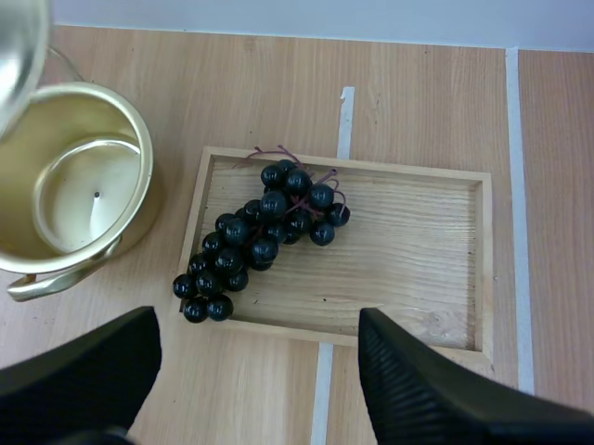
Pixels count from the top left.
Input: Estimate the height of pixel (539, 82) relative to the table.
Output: 0.0in
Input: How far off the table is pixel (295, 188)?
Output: 1.9in
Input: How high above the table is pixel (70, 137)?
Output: 0.7in
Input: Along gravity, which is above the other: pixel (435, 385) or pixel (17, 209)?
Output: Pixel (435, 385)
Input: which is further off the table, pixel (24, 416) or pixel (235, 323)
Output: Pixel (24, 416)
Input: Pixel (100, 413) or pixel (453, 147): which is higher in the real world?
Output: Pixel (100, 413)
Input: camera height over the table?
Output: 12.8in
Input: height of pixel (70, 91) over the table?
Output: 2.8in
